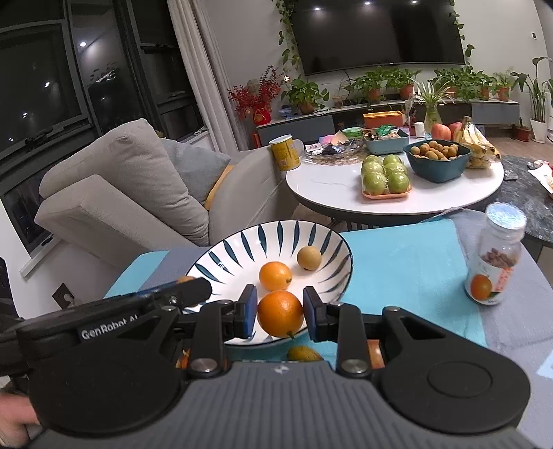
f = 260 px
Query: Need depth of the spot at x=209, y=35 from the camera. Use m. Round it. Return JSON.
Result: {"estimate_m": 1.80}
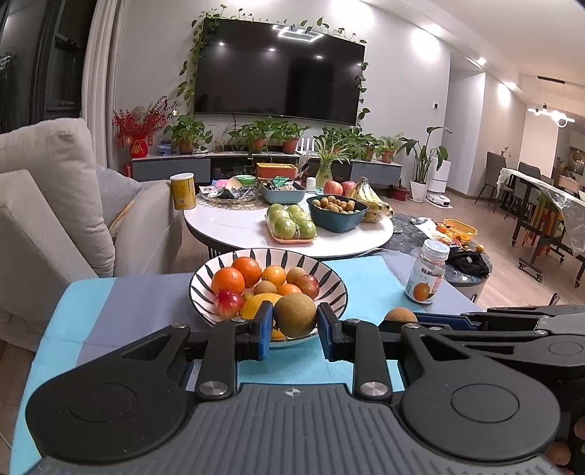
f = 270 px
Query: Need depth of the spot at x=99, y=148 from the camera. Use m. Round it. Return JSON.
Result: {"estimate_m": 1.67}
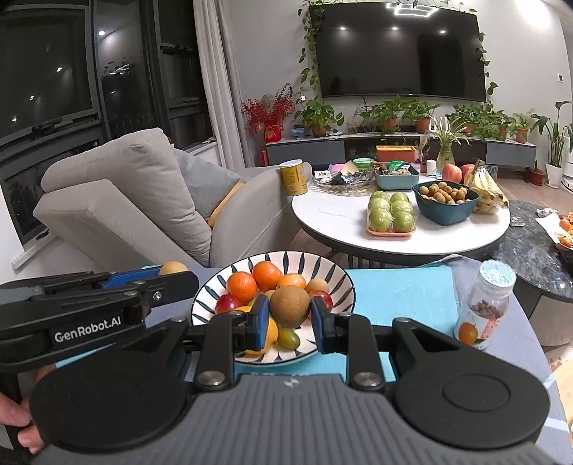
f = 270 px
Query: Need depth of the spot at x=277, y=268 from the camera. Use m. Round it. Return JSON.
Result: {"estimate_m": 0.32}
